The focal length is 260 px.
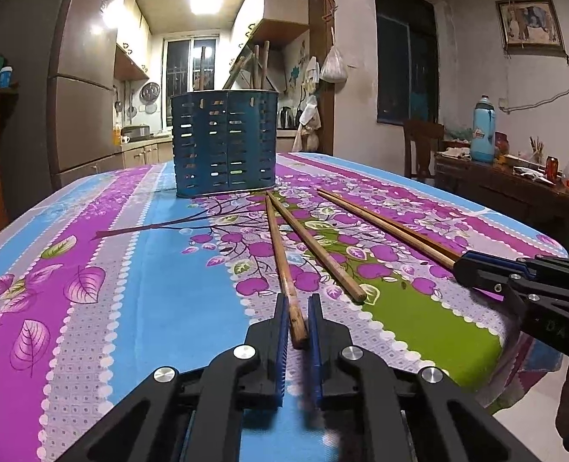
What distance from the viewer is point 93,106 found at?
0.807 metres

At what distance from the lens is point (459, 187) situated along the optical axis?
96.8cm

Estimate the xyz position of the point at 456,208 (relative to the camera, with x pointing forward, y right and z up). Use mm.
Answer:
(304, 235, 31)

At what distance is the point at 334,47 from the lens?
4.396 ft

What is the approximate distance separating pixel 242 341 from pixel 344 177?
39.8cm

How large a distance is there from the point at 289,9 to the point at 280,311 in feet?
6.909

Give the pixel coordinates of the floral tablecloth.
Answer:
(161, 267)

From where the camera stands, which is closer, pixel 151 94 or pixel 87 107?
pixel 87 107

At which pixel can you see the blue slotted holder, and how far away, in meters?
[224,144], 0.321 meters

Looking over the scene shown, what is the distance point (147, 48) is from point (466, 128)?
3618 mm

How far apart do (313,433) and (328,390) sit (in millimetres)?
25

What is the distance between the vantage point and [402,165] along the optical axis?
73.66 inches

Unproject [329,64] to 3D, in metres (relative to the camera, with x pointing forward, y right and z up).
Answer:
(1.357, 0.263, 1.020)

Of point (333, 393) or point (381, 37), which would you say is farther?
point (381, 37)

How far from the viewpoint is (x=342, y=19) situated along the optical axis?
1291 mm

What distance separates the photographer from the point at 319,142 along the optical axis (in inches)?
65.17

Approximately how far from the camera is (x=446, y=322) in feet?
0.379

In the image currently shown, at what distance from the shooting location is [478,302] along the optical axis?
0.416ft

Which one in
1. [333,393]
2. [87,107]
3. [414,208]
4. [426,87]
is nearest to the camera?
[333,393]
